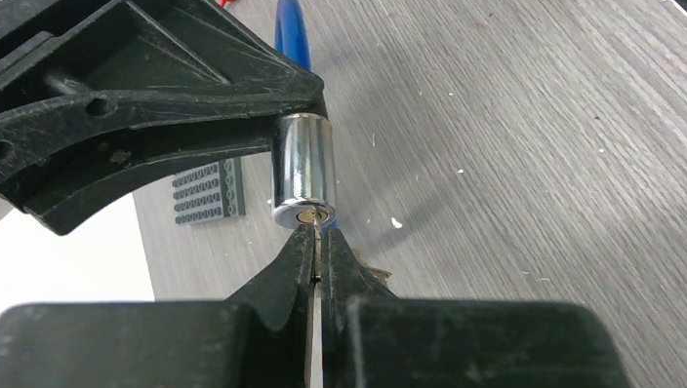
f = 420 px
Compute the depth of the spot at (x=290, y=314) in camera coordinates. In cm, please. 7.2
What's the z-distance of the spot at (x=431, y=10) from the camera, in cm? 27.7
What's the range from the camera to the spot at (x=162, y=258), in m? 0.644
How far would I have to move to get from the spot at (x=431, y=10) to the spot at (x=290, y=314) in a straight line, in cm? 25.9
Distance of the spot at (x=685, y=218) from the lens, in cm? 18.9
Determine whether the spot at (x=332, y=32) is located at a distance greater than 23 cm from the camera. yep
